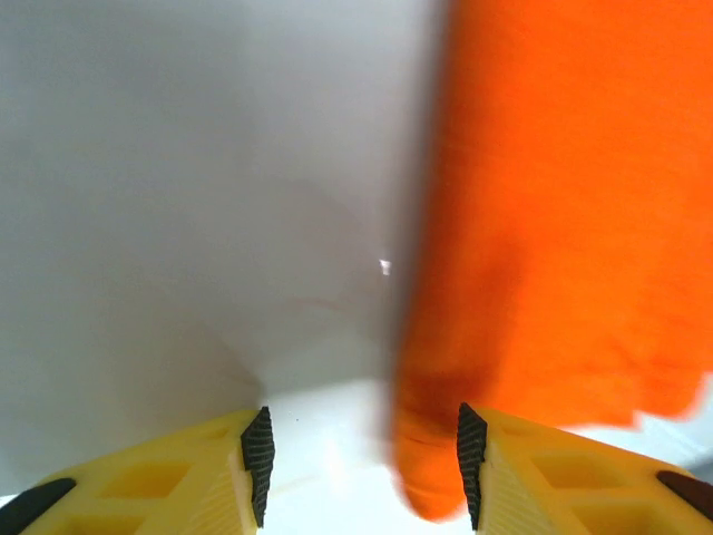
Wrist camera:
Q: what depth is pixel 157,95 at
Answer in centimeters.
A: Pixel 157,95 sits about 6.4 cm away.
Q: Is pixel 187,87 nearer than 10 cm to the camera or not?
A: Yes.
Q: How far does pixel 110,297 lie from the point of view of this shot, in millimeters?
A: I'd say 73 mm.
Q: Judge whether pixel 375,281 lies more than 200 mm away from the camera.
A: No.
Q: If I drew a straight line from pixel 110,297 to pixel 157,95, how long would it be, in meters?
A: roughly 0.034 m
